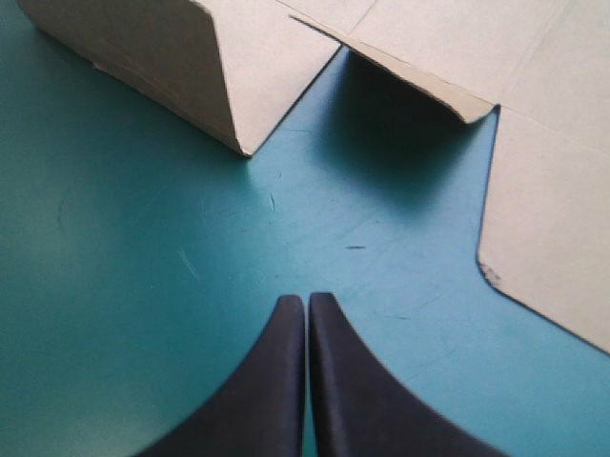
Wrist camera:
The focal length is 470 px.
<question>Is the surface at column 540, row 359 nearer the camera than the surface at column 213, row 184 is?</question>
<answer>yes</answer>
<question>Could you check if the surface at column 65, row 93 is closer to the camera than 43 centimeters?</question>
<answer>yes</answer>
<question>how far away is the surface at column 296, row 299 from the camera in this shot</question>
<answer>The camera is 11.3 centimeters from the surface at column 296, row 299.</answer>
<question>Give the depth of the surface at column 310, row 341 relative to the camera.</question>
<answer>Estimated at 10.0 centimeters.</answer>
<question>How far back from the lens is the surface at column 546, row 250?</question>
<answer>Approximately 23.3 centimeters.</answer>
